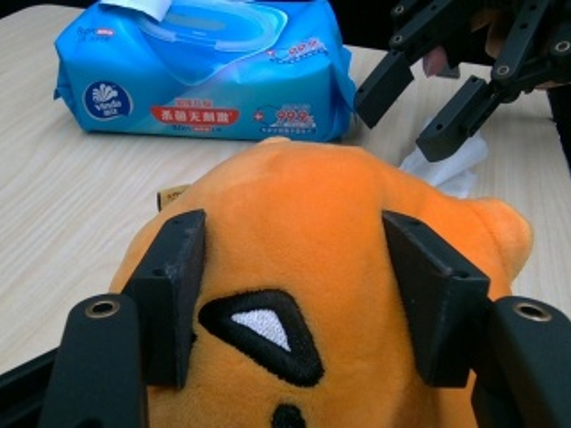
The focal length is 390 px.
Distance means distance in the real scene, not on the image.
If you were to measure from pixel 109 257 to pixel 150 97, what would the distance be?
114mm

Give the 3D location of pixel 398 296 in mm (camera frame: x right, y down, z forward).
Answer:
(26, 19, 90)

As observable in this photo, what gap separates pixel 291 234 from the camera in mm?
88

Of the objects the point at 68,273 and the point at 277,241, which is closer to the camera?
the point at 277,241

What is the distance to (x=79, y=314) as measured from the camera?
0.203 ft

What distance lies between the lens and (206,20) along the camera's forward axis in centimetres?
27.8

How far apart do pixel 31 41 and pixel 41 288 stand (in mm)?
345

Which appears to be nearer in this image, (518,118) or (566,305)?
(566,305)

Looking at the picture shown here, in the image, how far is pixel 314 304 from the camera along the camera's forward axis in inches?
3.29

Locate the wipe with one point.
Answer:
[450,164]

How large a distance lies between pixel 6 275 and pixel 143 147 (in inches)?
4.91

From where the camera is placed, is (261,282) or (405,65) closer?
(261,282)

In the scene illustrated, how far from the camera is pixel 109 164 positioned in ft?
0.862

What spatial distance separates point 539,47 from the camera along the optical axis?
0.193 meters

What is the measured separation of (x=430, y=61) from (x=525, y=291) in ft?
0.458

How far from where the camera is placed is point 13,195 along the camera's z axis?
238 millimetres

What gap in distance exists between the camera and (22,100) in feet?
1.044

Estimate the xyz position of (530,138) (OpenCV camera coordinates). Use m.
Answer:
(0.185, -0.057, 0.306)
